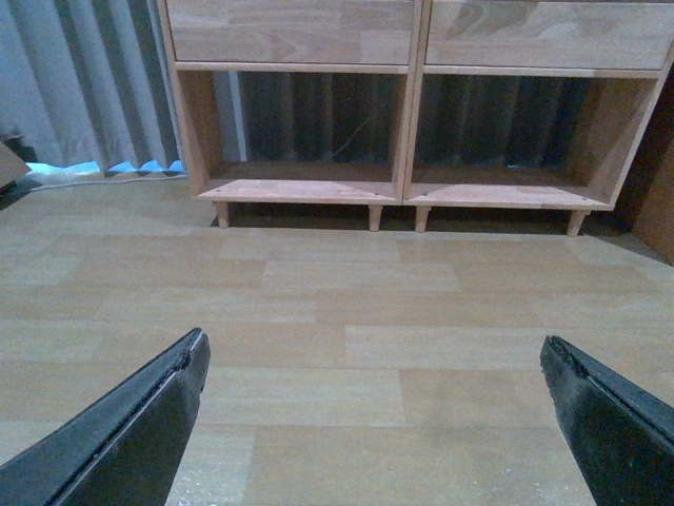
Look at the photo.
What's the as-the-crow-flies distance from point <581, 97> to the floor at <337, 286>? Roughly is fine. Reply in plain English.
I'd say 100 centimeters.

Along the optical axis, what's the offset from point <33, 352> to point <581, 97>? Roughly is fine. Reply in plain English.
About 51 centimeters.

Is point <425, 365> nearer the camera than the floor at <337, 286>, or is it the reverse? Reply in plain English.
Point <425, 365> is closest.

